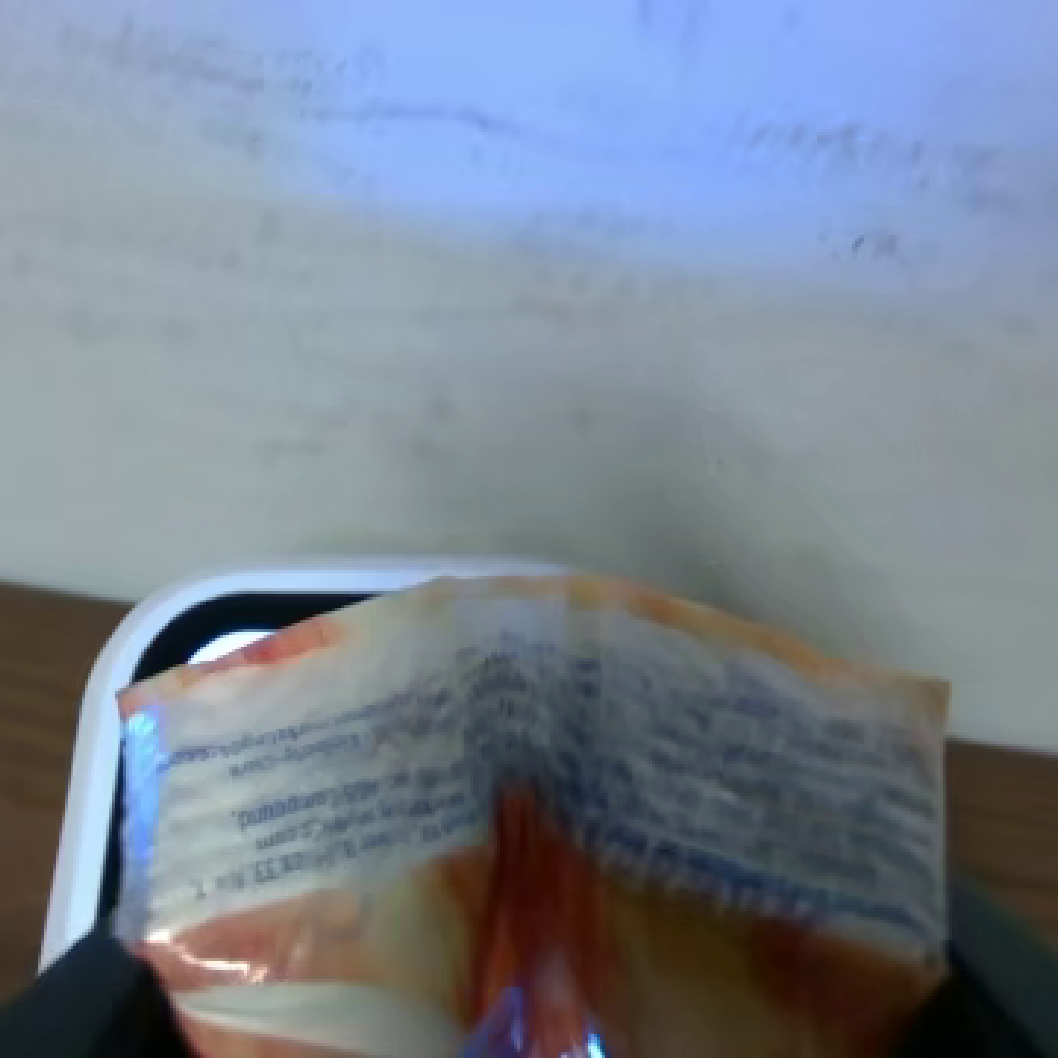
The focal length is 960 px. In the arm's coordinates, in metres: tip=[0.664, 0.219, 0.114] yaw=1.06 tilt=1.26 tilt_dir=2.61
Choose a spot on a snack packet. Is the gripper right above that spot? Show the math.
Snack packet: pixel (539, 818)
Spot straight below the gripper: (524, 875)
Error right in the picture ≈ 0.000 m
Error up in the picture ≈ -0.010 m, ignoring height (the point only appears above the landing spot because of the viewpoint)
Picture right, in the arm's axes = (cos(yaw), sin(yaw)) = (cos(1.06), sin(1.06)) = (0.489, 0.872)
Picture up, in the arm's axes = (-sin(yaw), cos(yaw)) = (-0.872, 0.489)
Move = error right · picture right + error up · picture up = 0.000 · (0.489, 0.872) + (-0.010) · (-0.872, 0.489) = (0.009, -0.005) m
Target = tip + move = (0.664, 0.219) + (0.009, -0.005) = (0.673, 0.214) m
Distance to move = √(0.009² + (-0.005)²) = 0.010 m
Lined up (within 0.02 m)? 0.010 < 0.02, so yes
